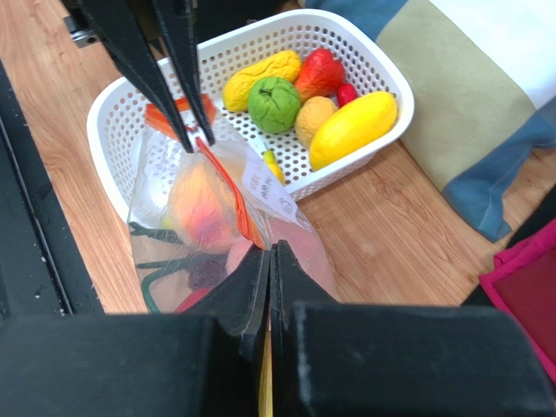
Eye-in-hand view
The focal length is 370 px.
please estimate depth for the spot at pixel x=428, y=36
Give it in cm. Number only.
41.9

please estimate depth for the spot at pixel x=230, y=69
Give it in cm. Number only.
51.1

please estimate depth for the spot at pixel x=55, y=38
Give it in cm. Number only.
61.2

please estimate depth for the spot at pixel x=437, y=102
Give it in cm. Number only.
42.3

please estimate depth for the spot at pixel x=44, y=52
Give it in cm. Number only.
59.8

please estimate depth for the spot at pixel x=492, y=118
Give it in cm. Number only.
39.1

